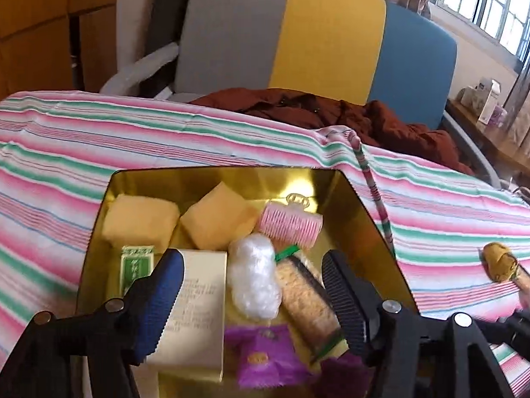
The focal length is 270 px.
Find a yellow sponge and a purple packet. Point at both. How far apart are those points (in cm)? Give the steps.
Yellow sponge: at (223, 218), depth ≈ 26.7 cm
Purple packet: at (269, 359), depth ≈ 15.5 cm
Gap in the image plane ≈ 9.7 cm
Depth gap = 26.7 − 15.5 = 11.2 cm
Total distance = √(gap in the image plane² + depth gap²) = √(9.7² + 11.2²) = 14.8 cm
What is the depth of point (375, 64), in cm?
84.8
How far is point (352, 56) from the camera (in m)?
0.848
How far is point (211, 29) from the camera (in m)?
0.877
